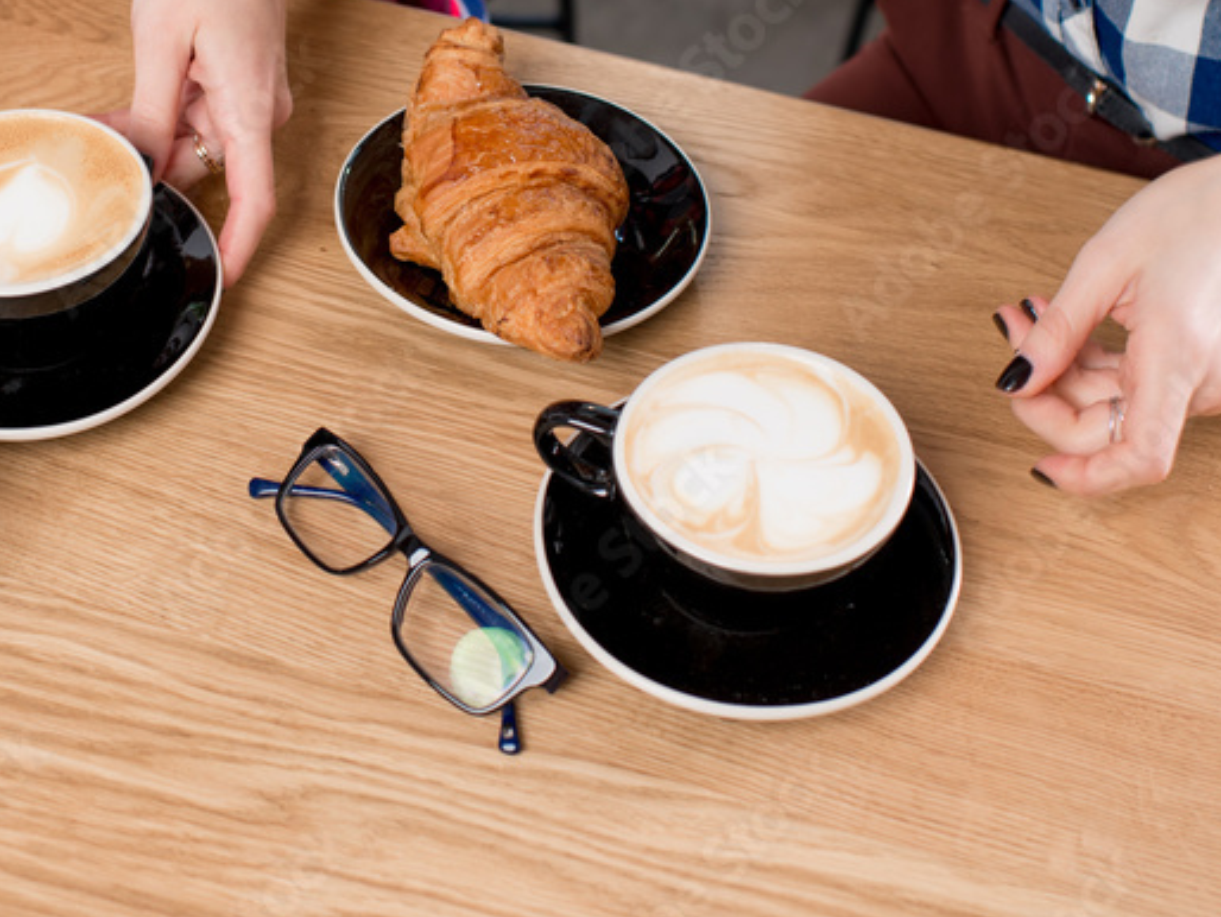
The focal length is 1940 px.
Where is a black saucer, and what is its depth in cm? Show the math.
Position in the image: (739, 623)
Edge pixels: (549, 595), (944, 628)
Size in pixels = sqrt((944 - 549)^2 + (628 - 595)^2) = 396 px
Physical size ≈ 13.6 cm
Depth = focal length * physical size / size in pixels = 1940 * 13.6 / 396 = 66.6 cm
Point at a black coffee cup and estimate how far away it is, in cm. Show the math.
Position in the image: (614, 481)
Edge pixels: (533, 443), (908, 500)
Size in pixels = sqrt((908 - 533)^2 + (500 - 443)^2) = 379 px
Physical size ≈ 13.0 cm
Depth = focal length * physical size / size in pixels = 1940 * 13.0 / 379 = 66.5 cm
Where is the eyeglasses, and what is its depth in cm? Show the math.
Position in the image: (428, 595)
Edge pixels: (293, 462), (521, 747)
Size in pixels = sqrt((521 - 293)^2 + (747 - 462)^2) = 365 px
Physical size ≈ 13.0 cm
Depth = focal length * physical size / size in pixels = 1940 * 13.0 / 365 = 69.1 cm
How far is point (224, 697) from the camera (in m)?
0.66
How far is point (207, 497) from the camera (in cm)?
71.7
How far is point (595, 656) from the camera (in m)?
0.67
